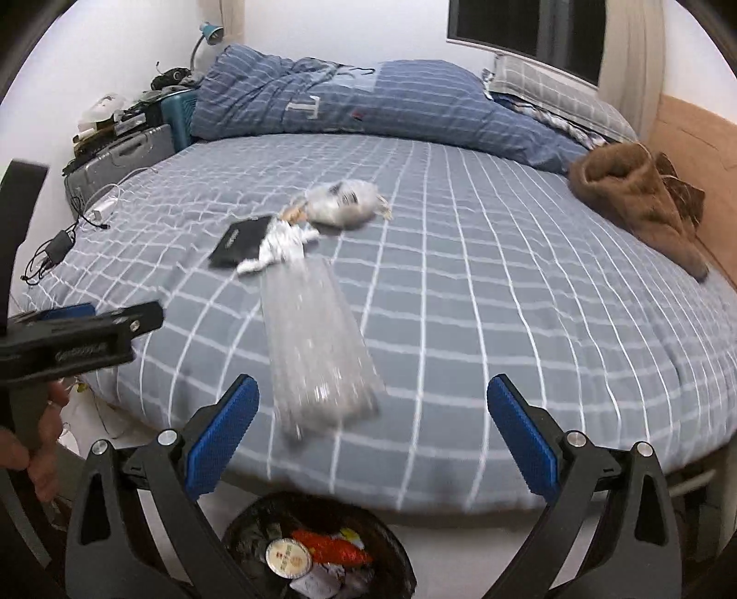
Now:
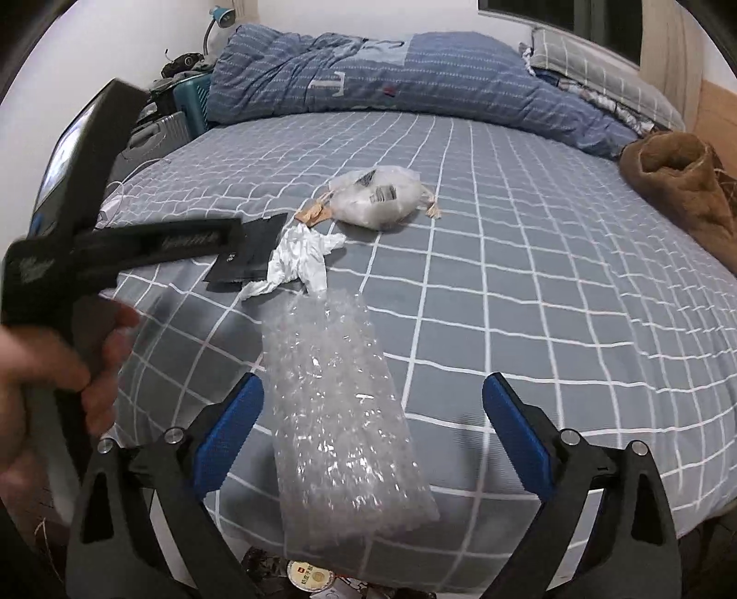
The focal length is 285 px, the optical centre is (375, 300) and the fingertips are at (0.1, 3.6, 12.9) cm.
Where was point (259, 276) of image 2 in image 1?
[253, 257]
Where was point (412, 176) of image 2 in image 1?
[371, 188]
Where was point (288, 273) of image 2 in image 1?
[275, 256]
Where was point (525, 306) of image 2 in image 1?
[457, 281]
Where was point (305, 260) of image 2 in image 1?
[288, 245]
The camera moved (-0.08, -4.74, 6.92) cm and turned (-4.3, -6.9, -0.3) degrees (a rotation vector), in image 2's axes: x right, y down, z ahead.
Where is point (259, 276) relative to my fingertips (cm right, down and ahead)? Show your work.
Same point in image 1: (253, 257)
Lens distortion: too large to triangulate
Depth ≈ 21.6 cm
Right of the camera ≈ -9.4 cm
Down from the camera ≈ -2.0 cm
Offset = (right, down, depth) − fingertips = (-9.4, -2.0, 21.6) − (0.1, 3.6, 12.9) = (-9.5, -5.6, 8.7) cm
If I closed now, would that point be between the fingertips? no
